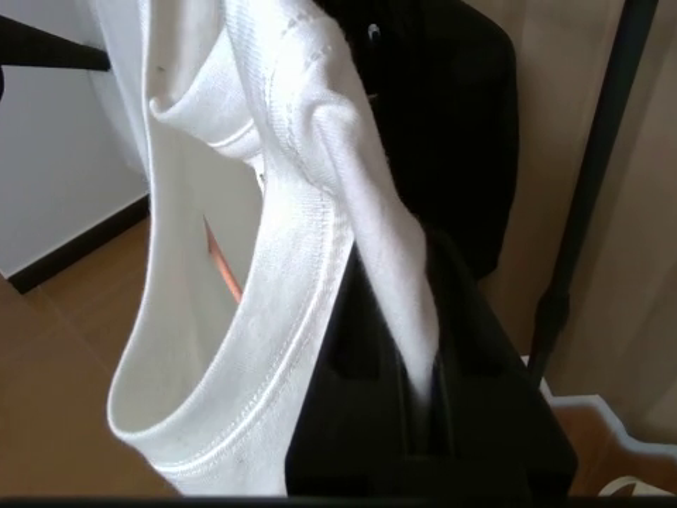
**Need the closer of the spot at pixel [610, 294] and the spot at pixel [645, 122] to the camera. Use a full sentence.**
Looking at the spot at pixel [610, 294] and the spot at pixel [645, 122], what sits nearer the lens is the spot at pixel [645, 122].

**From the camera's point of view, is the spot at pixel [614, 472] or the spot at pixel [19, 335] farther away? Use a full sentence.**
Comparing the spot at pixel [19, 335] with the spot at pixel [614, 472], the object at greater depth is the spot at pixel [19, 335].

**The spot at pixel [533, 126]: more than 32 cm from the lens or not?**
yes

